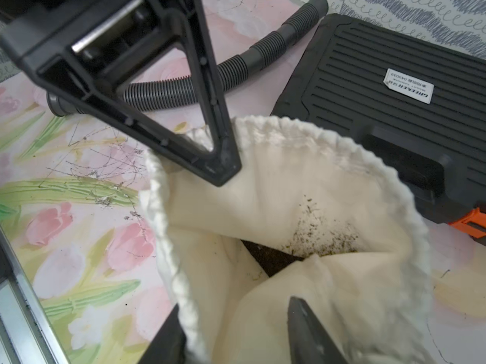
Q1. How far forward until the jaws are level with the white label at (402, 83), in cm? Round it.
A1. 34 centimeters

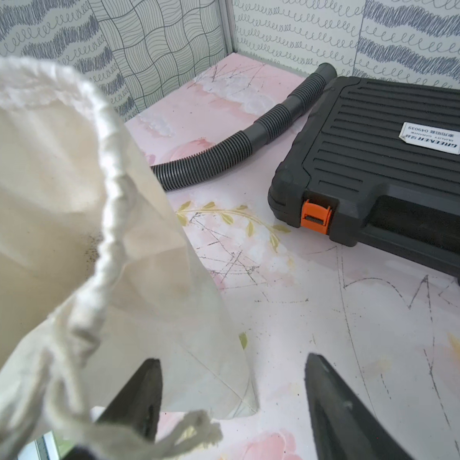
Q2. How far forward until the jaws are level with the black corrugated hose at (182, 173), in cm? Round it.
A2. 37 centimeters

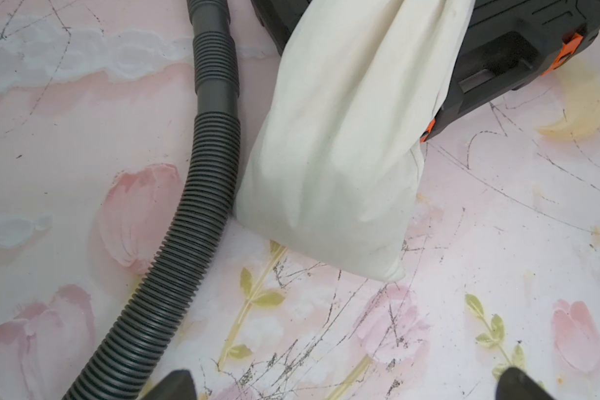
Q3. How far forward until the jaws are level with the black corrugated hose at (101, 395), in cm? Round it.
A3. 10 centimeters

